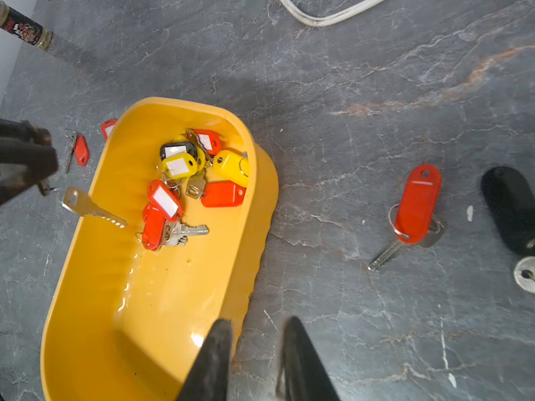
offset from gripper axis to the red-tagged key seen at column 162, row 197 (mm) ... left 94, then down 71
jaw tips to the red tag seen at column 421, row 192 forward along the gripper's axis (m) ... 0.093
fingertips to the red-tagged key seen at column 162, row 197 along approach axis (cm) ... 17.6
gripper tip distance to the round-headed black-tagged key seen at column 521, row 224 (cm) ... 16.1
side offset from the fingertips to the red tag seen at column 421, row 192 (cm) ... right 10.2
